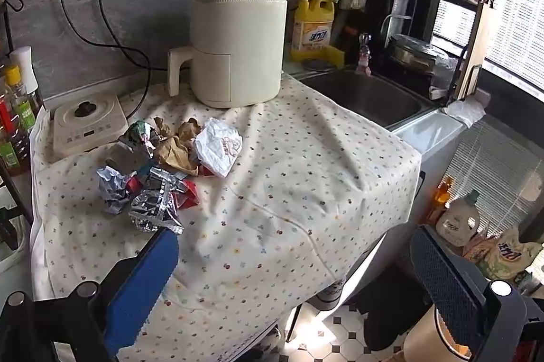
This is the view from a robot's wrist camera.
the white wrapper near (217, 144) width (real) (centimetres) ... 7.5
